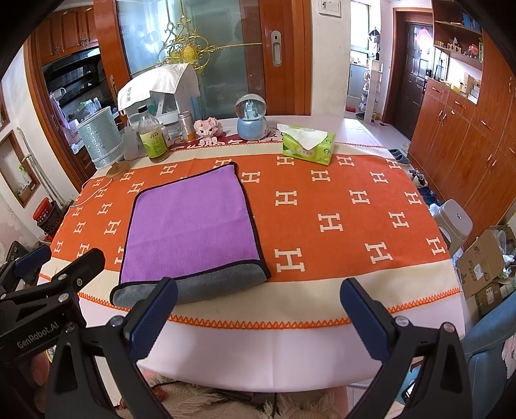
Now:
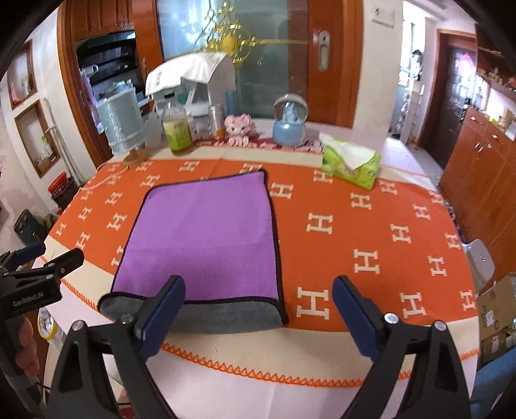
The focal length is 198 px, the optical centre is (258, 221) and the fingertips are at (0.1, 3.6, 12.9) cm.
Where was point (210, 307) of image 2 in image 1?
[206, 276]
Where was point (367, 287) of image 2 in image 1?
[333, 243]
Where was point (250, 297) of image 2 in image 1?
[237, 262]
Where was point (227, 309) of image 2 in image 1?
[220, 274]
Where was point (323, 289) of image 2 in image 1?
[296, 248]
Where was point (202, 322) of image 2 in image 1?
[202, 287]
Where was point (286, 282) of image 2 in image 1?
[264, 247]
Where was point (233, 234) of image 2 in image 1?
[215, 217]
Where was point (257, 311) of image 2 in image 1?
[244, 271]
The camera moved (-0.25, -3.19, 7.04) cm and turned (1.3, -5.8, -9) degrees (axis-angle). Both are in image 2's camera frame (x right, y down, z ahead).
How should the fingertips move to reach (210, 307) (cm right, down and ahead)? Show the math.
Same point in image 1: (206, 276)
Lens distortion: too large to triangulate
Estimated depth ~ 24.3 cm
Right of the camera ~ -6.5 cm
Down from the camera ~ 11.6 cm
From the fingertips = (right, down, depth) - fingertips = (-6.5, 11.6, 24.3) - (0.1, 3.6, 12.9) = (-6.6, 8.0, 11.4) cm
Would the fingertips close on that exact spot? no
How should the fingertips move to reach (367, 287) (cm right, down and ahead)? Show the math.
Same point in image 1: (333, 243)
Lens distortion: too large to triangulate
Estimated depth ~ 26.0 cm
Right of the camera ~ 16.8 cm
Down from the camera ~ 10.3 cm
From the fingertips = (right, down, depth) - fingertips = (16.8, 10.3, 26.0) - (0.1, 3.6, 12.9) = (16.7, 6.7, 13.1) cm
Would the fingertips close on that exact spot? no
